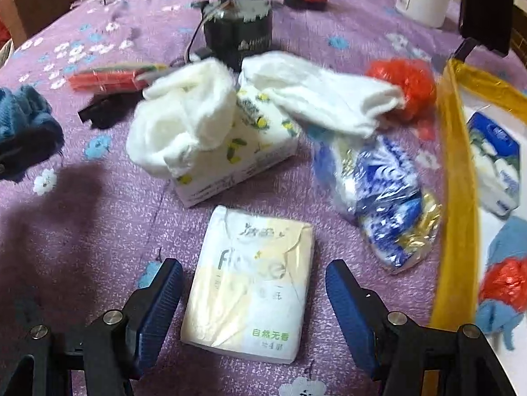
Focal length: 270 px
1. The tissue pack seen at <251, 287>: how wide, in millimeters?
48 millimeters.
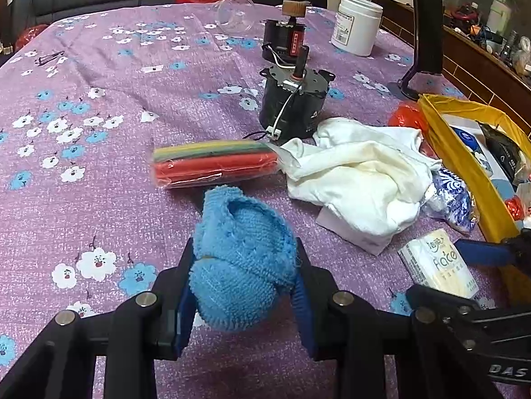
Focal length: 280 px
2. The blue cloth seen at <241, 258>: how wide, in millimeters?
36 millimeters.
